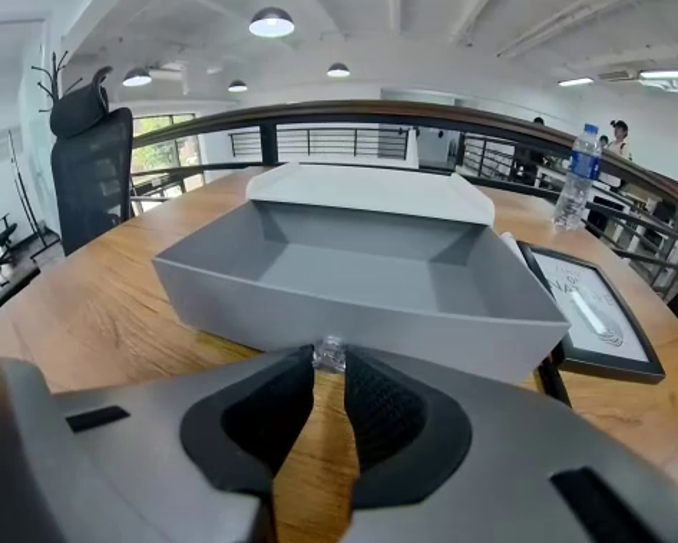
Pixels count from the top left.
Q1. Depth reading at the spot at <290, 49>, in m?
A1. 3.54

Q2. what is distance of the open drawer at <361, 311> to the camera
In m, please.
A2. 0.11

Q3. What's the 3D distance the spot at <298, 72> to the open drawer at <361, 311>, in m?
A3. 6.42

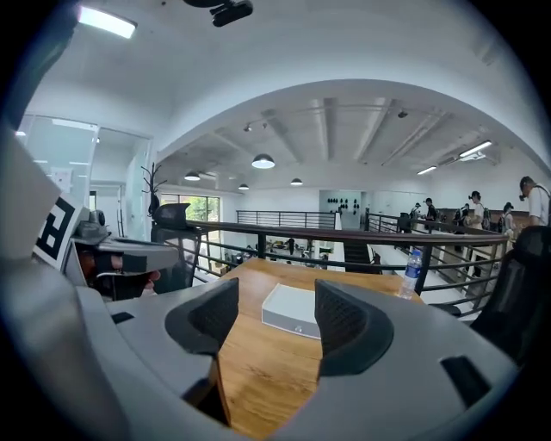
Q4. Depth reading at the box at <291, 312>, in m?
A4. 0.34

Q5. what is distance of the small knob at <298, 327> to the camera
In m, please.
A5. 0.32

Q6. What's the 3D distance the box at <291, 312> to the small knob at <298, 327>, in m?
A6. 0.05

